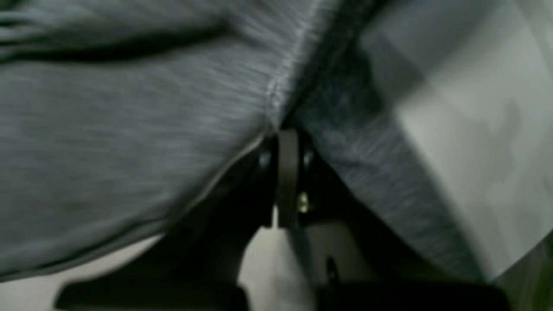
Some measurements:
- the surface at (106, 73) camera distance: 150 mm
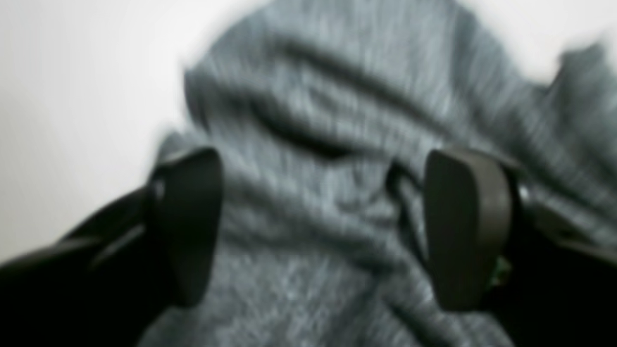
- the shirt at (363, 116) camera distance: 202 mm
